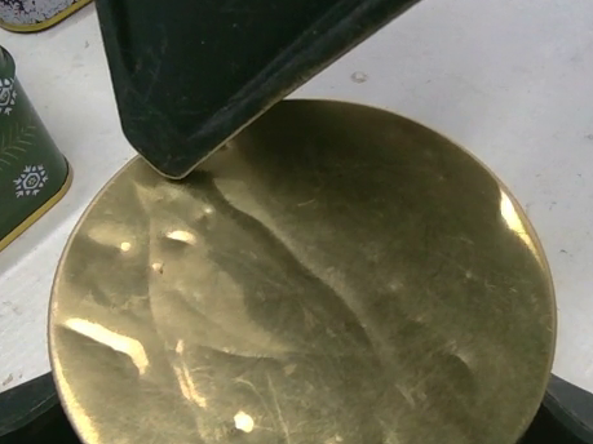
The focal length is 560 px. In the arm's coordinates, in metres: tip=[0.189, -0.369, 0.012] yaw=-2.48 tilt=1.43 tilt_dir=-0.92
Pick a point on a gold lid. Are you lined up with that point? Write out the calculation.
Gold lid: pixel (305, 336)
Going straight down, the gripper lands at: (313, 341)
Gap right in the image ≈ -0.002 m
Gap up in the image ≈ -0.027 m
Image right, in the arm's axes = (cos(yaw), sin(yaw)) = (cos(-2.48), sin(-2.48)) = (-0.789, -0.614)
Image up, in the arm's axes = (-sin(yaw), cos(yaw)) = (0.614, -0.789)
Move = gap right * image right + gap up * image up = -0.002 * (-0.789, -0.614) + (-0.027) * (0.614, -0.789) = (-0.015, 0.023) m
Goal = tip + move = (0.189, -0.369) + (-0.015, 0.023) = (0.174, -0.346) m
Length of the move = sqrt((-0.015)^2 + 0.023^2) = 0.027 m
Lined up (within 0.02 m)? 0.027 >= 0.02, so no
